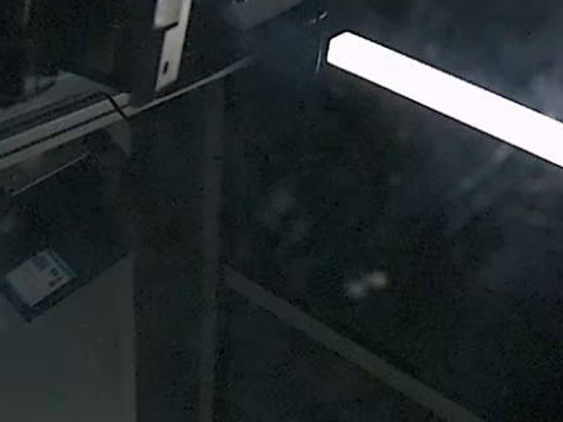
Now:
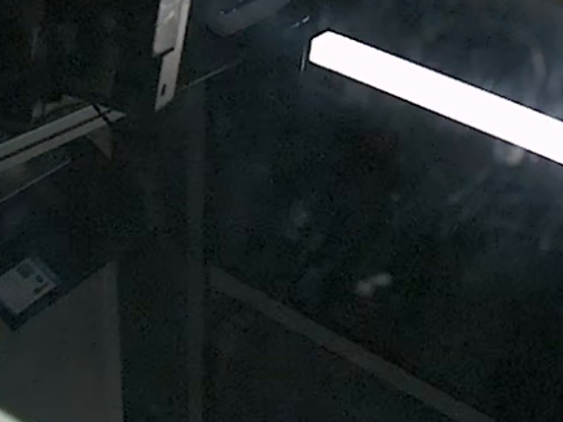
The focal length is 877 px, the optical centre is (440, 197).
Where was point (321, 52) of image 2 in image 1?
moved
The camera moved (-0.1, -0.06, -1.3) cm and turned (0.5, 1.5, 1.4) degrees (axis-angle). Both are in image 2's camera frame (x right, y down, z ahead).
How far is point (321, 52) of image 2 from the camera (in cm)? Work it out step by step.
In image 1: it moved, so can't triangulate
Depth by eye ~ 8.3 cm
